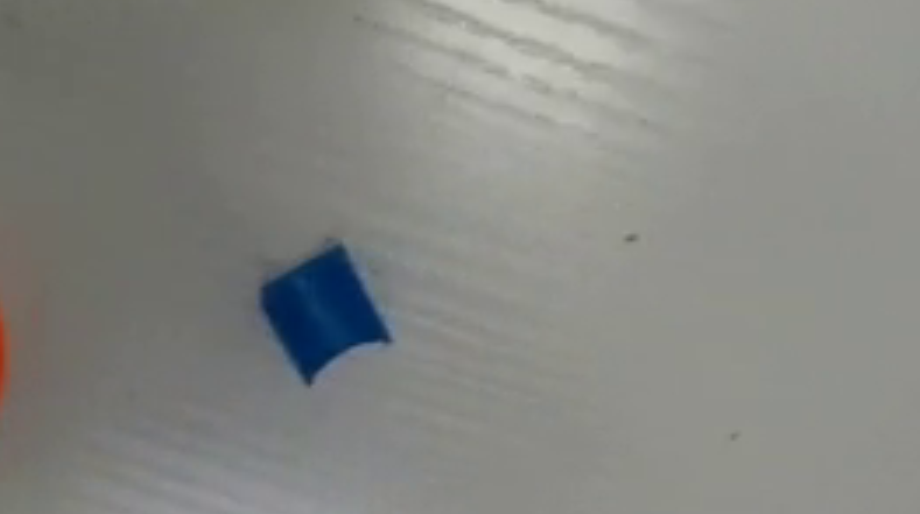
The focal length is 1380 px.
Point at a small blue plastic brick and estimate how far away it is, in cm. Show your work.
Position in the image: (320, 312)
Opposite edges: (277, 337), (364, 291)
Size in the image = √((364 - 277)² + (337 - 291)²) = 98 px
Real size ≈ 1.5 cm
Distance = focal length · real size / size in the image = 1380 · 1.5 / 98 = 21.1 cm
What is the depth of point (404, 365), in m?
0.227
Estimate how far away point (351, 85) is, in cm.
20.7
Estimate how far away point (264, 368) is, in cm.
22.6
